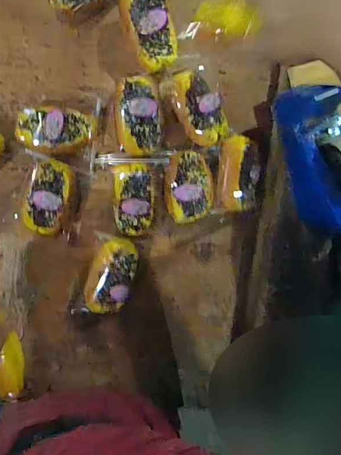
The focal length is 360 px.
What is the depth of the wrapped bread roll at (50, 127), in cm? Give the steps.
Edge pixels: (15, 123), (93, 135)
Real span: about 11.7 cm
Span in the image = sqrt((93 - 15)^2 + (135 - 123)^2) = 79 px
Depth = focal length * real span / span in the image = 360 * 11.7 / 79 = 53.3 cm
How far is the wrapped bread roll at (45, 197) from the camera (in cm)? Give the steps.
Edge pixels: (59, 161), (38, 234)
Real span: about 11.5 cm
Span in the image = sqrt((59 - 38)^2 + (234 - 161)^2) = 76 px
Depth = focal length * real span / span in the image = 360 * 11.5 / 76 = 54.5 cm
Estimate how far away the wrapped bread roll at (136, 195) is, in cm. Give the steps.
Edge pixels: (133, 162), (136, 236)
Real span: about 11.5 cm
Span in the image = sqrt((136 - 133)^2 + (236 - 162)^2) = 74 px
Depth = focal length * real span / span in the image = 360 * 11.5 / 74 = 55.9 cm
